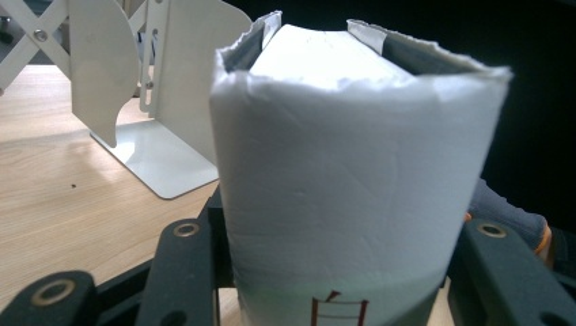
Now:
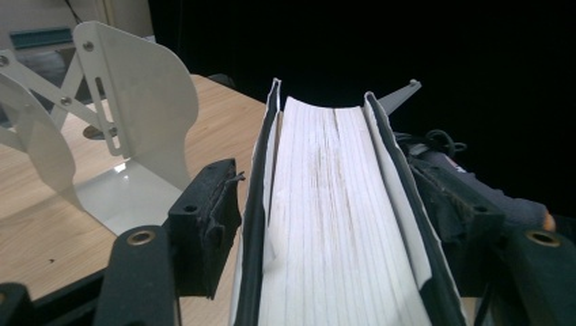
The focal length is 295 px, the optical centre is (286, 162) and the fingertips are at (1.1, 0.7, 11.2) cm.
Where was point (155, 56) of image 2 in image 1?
[219, 16]
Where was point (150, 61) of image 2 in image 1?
[210, 21]
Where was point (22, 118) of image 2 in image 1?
[79, 45]
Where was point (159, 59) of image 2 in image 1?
[222, 20]
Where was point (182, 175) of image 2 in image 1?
[207, 143]
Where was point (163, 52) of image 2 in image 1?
[233, 13]
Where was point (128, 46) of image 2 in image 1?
[195, 3]
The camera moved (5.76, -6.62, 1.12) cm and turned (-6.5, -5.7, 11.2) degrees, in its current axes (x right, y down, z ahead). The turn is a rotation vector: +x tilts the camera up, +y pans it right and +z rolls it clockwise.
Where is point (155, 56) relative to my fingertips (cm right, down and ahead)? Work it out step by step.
Match in image 1: (219, 16)
Lens distortion: small
Without the rotation = (219, 16) rotated by (6.5, 5.7, -11.2) degrees = (215, -10)
Parallax in y = -10 - 56 = -66 px
Pixels from centre = -10 - 162 = -172 px
Depth = (focal length · move down - pixels from centre · move ahead) / parallax = (295 · (-6.62) - (-172) · 1.12) / (-66) = (-1952.9 - (-192.64)) / (-66) = -1760.26 / (-66) = 26.7 cm
Right of the camera ≈ -12.0 cm
Down from the camera ≈ -9.7 cm
From the fingertips = (right, down, depth) - fingertips = (-12.0, -9.7, 26.7) - (1.1, 0.7, 11.2) = (-13.1, -10.4, 15.5) cm
Would closing now pinch that exact spot? no
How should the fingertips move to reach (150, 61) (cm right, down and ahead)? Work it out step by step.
Match in image 1: (210, 21)
Lens distortion: small
Without the rotation = (210, 21) rotated by (6.5, 5.7, -11.2) degrees = (207, -2)
Parallax in y = -2 - 61 = -63 px
Pixels from centre = -2 - 162 = -164 px
Depth = (focal length · move down - pixels from centre · move ahead) / parallax = (295 · (-6.62) - (-164) · 1.12) / (-63) = (-1952.9 - (-183.68)) / (-63) = -1769.22 / (-63) = 28.1 cm
Right of the camera ≈ -13.1 cm
Down from the camera ≈ -9.7 cm
From the fingertips = (right, down, depth) - fingertips = (-13.1, -9.7, 28.1) - (1.1, 0.7, 11.2) = (-14.2, -10.4, 16.9) cm
Would closing now pinch that exact spot? no
